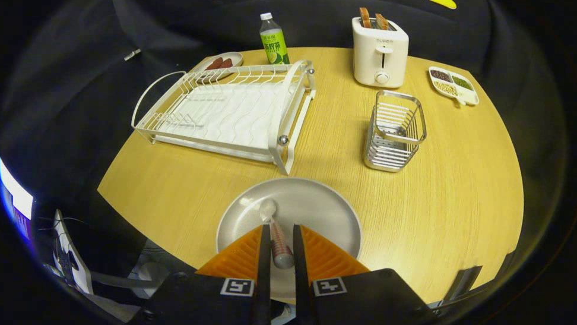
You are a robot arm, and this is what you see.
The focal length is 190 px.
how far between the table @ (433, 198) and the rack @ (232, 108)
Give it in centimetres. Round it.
Approximately 46cm.
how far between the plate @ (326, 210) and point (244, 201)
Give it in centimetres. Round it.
Approximately 12cm.
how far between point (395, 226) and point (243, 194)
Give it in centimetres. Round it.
Approximately 22cm.
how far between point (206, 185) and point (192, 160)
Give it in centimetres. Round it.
Approximately 8cm.
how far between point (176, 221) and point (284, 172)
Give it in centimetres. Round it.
Approximately 22cm.
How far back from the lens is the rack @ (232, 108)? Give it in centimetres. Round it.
Approximately 43cm.
